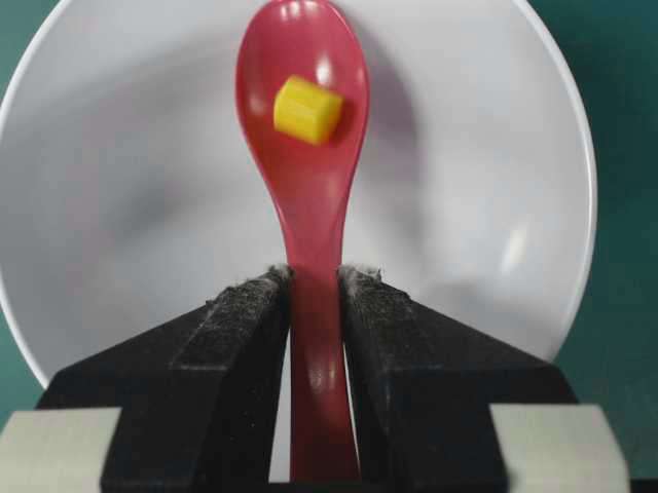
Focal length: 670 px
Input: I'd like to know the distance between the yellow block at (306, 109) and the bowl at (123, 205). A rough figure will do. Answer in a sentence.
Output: That's roughly 72mm.
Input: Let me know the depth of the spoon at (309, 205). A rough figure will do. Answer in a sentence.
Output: It's about 173mm away.
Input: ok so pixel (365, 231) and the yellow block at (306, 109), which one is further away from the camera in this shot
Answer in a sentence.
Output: Pixel (365, 231) sits farther back.
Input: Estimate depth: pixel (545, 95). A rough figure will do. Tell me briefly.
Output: About 168mm.
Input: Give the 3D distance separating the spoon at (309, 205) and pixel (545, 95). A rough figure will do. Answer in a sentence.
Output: That's roughly 66mm.
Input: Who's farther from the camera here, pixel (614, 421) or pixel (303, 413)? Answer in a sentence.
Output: Pixel (614, 421), it's more distant.
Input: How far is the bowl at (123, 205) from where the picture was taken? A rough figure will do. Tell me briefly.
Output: Looks like 209mm.
